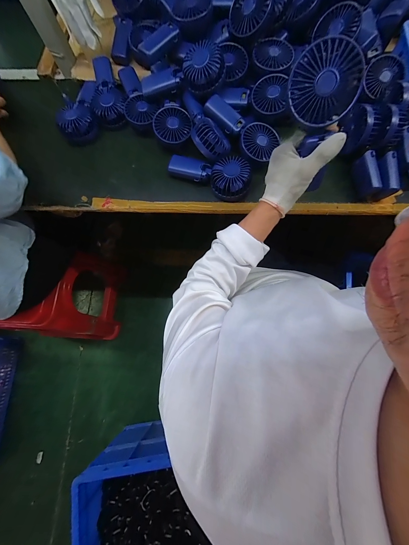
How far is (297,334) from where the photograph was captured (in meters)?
0.183

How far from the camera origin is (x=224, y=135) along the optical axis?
0.441 meters

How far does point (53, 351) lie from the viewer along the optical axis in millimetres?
1056

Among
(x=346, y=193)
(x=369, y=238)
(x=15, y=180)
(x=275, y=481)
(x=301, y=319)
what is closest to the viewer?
(x=275, y=481)

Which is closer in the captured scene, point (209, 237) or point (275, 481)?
point (275, 481)

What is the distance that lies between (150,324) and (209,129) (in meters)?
0.926

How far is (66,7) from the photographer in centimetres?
43.3

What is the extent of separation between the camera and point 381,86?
1.558 ft

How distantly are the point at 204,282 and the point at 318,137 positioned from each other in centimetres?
26.2

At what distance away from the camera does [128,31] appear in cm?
50.4

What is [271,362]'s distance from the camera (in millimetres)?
159

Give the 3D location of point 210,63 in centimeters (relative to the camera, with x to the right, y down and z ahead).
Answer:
(1.2, -40.8, 40.9)

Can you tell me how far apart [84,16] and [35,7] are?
10.5 centimetres

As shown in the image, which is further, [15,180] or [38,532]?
[38,532]

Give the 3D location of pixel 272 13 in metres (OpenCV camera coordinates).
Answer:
(0.144, -0.550, 0.444)

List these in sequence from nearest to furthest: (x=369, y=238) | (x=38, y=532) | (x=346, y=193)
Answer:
(x=346, y=193)
(x=369, y=238)
(x=38, y=532)

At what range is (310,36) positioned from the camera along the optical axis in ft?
1.543

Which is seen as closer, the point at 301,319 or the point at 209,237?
the point at 301,319

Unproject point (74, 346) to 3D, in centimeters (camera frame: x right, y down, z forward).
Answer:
(-65.6, 37.5, 105.9)

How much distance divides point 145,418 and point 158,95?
3.785ft

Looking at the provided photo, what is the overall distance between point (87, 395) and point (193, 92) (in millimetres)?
1202

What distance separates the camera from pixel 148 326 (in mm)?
1088

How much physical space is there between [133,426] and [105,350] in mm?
363
